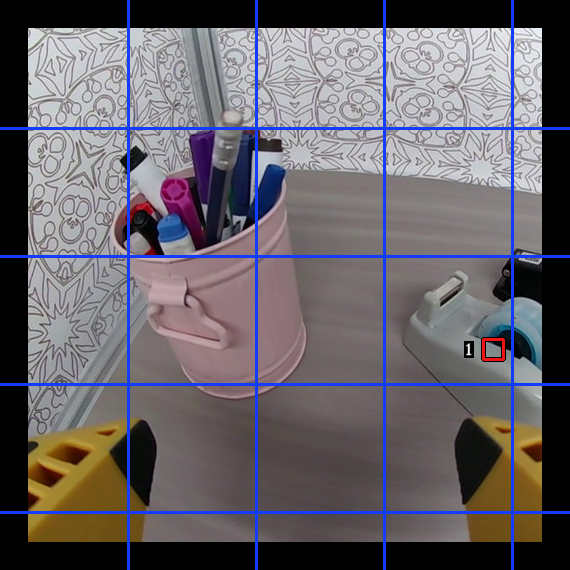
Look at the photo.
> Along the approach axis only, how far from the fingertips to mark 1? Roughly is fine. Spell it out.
Seven centimetres.
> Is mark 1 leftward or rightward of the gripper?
Right.
